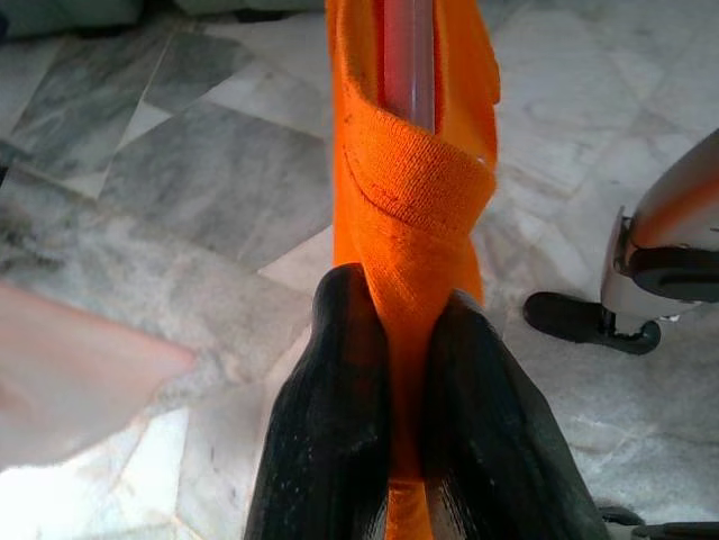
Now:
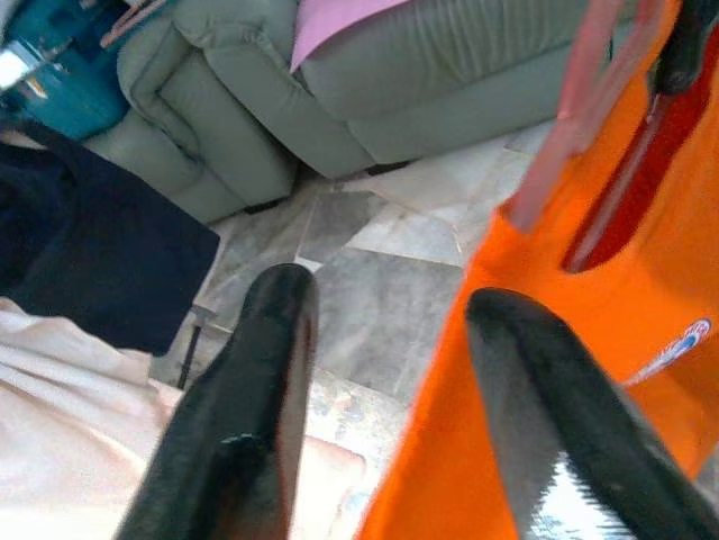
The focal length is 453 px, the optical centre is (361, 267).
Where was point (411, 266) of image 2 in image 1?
[272, 131]
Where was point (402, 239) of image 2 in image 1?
[266, 100]
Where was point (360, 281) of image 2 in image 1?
[213, 140]
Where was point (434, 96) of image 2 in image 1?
out of view
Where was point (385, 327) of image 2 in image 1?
[236, 192]
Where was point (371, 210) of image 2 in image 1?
[235, 63]
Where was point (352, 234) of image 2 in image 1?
[210, 86]
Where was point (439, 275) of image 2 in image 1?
[301, 144]
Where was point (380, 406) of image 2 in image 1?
[221, 270]
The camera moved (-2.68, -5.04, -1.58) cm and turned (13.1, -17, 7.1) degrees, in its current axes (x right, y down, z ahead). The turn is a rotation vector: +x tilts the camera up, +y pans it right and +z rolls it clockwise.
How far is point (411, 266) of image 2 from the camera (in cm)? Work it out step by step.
Same point in image 1: (272, 131)
Lens distortion: small
With the camera's turn undone = (272, 131) rotated by (-13.1, 17, -7.1) degrees = (400, 243)
Shift in y = 243 - 266 = -23 px
Pixels from centre = 243 - 267 = -24 px
Depth = (focal length · move down - pixels from centre · move ahead) / shift = (453 · (-5.04) - (-24) · (-1.58)) / (-23) = (-2283.12 - 37.92) / (-23) = -2321.04 / (-23) = 100.9 cm
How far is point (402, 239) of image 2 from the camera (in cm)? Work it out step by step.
Same point in image 1: (266, 100)
Lens distortion: small
With the camera's turn undone = (266, 100) rotated by (-13.1, 17, -7.1) degrees = (391, 217)
Shift in y = 217 - 239 = -22 px
Pixels from centre = 217 - 267 = -50 px
Depth = (focal length · move down - pixels from centre · move ahead) / shift = (453 · (-5.04) - (-50) · (-1.58)) / (-22) = (-2283.12 - 79) / (-22) = -2362.12 / (-22) = 107.4 cm
